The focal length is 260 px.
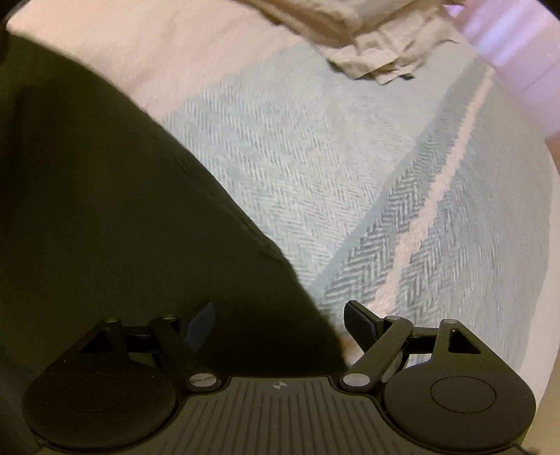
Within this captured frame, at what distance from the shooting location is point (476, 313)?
244mm

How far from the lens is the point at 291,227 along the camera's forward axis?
214mm

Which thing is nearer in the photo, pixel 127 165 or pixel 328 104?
pixel 127 165

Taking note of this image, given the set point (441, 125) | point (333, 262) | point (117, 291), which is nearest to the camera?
point (117, 291)

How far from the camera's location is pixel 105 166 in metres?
0.18

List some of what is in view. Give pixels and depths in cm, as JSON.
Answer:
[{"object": "pants", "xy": [105, 210], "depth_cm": 17.4}, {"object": "blue-grey herringbone blanket", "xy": [315, 158], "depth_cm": 23.4}]

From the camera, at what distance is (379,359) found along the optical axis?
65 millimetres

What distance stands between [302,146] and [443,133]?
0.24 meters

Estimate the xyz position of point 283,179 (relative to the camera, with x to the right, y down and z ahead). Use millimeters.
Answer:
(8, -54, 222)

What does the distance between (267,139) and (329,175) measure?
0.07 metres

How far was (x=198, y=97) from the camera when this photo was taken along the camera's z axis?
223 mm

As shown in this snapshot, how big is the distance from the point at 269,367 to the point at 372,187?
0.627 ft

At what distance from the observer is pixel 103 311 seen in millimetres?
159

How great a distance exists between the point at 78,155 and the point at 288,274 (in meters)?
0.22

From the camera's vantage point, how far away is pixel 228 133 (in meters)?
0.22

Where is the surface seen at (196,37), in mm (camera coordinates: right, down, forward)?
(-99, -259, 243)

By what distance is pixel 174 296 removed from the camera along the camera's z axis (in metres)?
0.17

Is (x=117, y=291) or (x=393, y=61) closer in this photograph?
(x=117, y=291)
